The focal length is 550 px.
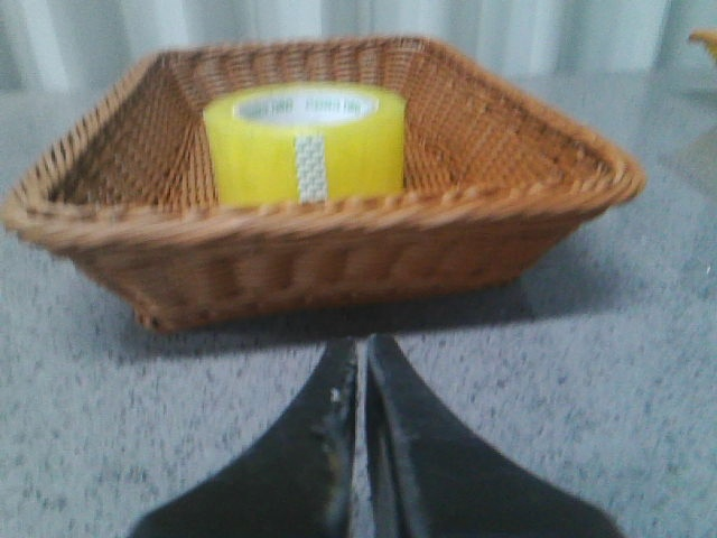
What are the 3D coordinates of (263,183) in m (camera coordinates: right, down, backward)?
(-0.047, -0.031, -0.274)

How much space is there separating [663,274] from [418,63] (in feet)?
0.854

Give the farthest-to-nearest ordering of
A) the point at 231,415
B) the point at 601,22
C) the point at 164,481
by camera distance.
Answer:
the point at 601,22 > the point at 231,415 > the point at 164,481

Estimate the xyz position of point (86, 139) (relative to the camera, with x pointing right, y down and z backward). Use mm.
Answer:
(-122, -48, -250)

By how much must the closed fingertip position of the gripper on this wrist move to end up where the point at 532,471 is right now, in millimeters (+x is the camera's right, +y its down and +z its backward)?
(54, 36, -55)

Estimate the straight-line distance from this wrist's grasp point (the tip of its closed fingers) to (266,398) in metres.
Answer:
0.089

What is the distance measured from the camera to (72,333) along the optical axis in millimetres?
227

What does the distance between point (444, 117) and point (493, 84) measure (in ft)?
0.170

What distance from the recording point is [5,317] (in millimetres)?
235

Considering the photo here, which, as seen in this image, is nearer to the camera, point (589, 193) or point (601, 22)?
point (589, 193)

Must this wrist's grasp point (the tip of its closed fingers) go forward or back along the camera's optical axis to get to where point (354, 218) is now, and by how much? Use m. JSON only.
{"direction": "forward", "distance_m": 0.067}

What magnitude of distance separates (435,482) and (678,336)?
0.204m

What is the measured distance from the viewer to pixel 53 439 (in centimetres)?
18.1

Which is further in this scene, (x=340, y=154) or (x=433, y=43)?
(x=433, y=43)

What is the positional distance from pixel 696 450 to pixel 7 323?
0.262 m

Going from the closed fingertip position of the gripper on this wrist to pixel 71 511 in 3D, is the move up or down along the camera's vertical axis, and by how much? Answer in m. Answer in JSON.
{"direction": "down", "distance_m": 0.043}

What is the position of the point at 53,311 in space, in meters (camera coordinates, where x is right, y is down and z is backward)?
(-0.131, 0.028, -0.239)

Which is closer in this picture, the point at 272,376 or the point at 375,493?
the point at 375,493

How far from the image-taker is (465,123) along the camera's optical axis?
1.125 feet

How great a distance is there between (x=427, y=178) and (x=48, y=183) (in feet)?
0.666

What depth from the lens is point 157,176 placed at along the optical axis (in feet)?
1.026

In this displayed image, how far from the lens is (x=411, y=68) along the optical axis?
453 millimetres

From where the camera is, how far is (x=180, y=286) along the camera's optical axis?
0.205 meters

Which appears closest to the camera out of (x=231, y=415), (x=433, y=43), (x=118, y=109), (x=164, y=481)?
(x=164, y=481)

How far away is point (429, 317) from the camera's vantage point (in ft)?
0.772

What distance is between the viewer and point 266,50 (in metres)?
0.452

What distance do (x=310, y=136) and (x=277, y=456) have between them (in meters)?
0.207
